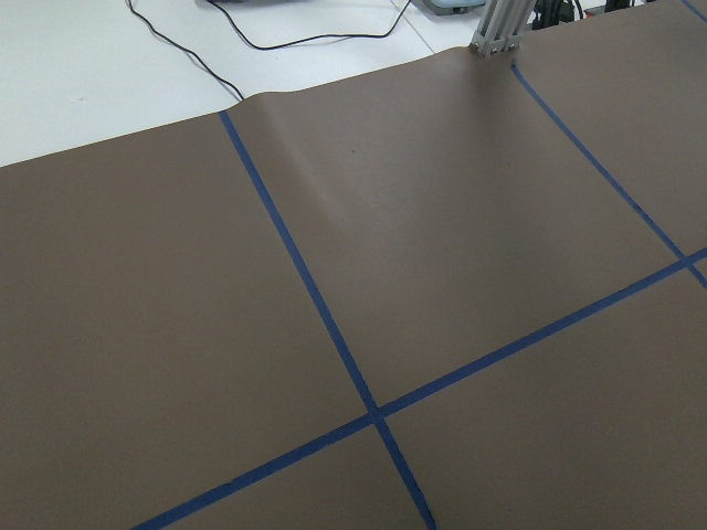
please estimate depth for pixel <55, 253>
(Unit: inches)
19.6
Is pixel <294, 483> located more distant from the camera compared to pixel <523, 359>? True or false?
False
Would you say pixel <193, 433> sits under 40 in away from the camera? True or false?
True
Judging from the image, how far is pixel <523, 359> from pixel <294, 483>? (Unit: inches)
9.5
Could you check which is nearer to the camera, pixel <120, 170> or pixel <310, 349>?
pixel <310, 349>
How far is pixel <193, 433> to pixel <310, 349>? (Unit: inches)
4.8
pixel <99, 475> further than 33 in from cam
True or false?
False
